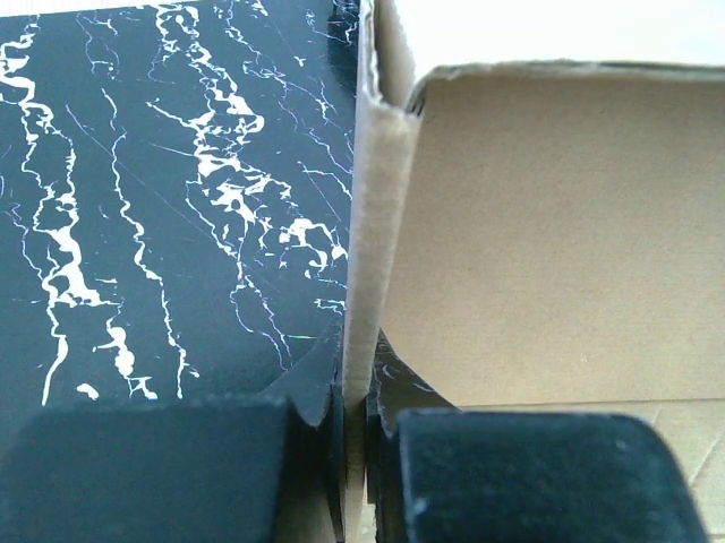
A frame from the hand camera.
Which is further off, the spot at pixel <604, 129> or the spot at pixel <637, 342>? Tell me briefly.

The spot at pixel <637, 342>, I'd say.

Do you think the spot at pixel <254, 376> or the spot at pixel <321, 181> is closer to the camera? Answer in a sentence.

That would be the spot at pixel <254, 376>.

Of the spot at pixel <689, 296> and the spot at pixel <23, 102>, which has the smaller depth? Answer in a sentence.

The nearer one is the spot at pixel <689, 296>.

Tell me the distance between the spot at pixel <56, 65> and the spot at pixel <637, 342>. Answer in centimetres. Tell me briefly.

Just about 44 centimeters.

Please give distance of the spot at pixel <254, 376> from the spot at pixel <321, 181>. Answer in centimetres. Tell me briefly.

Around 14 centimeters.

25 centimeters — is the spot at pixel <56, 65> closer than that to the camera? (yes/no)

No

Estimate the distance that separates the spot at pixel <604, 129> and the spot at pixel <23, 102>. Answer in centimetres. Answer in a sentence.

I get 38 centimeters.

